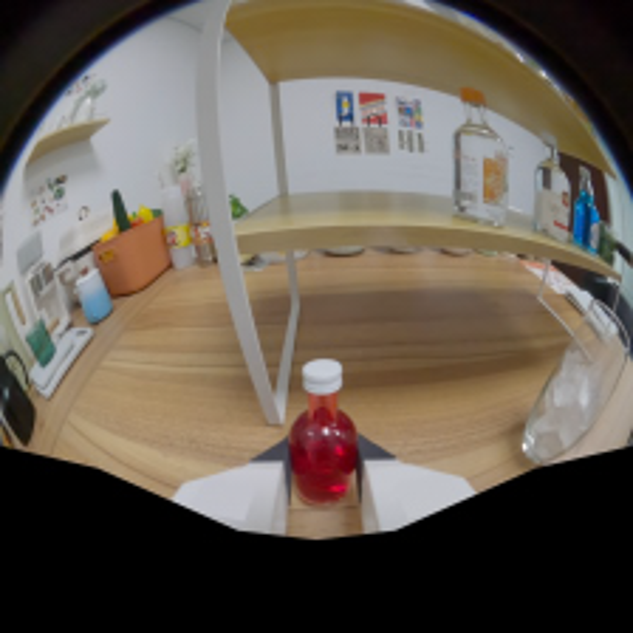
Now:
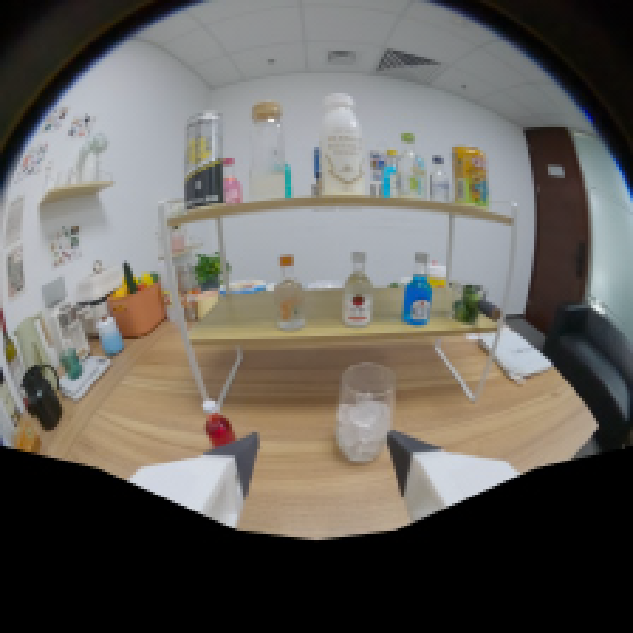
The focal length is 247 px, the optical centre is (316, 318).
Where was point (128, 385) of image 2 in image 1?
[112, 366]
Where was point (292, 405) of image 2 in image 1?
[422, 384]
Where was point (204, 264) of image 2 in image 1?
hidden
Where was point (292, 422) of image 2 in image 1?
[437, 417]
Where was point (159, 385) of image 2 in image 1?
[160, 363]
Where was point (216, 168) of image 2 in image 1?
out of view
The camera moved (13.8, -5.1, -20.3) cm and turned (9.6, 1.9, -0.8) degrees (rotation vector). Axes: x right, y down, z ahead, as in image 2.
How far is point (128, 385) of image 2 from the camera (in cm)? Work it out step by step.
Match in image 1: (112, 366)
Lens distortion: too large to triangulate
Depth by eye ≈ 43.9 cm
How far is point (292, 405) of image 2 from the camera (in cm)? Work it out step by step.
Match in image 1: (422, 384)
Lens distortion: too large to triangulate
Depth by eye ≈ 41.2 cm
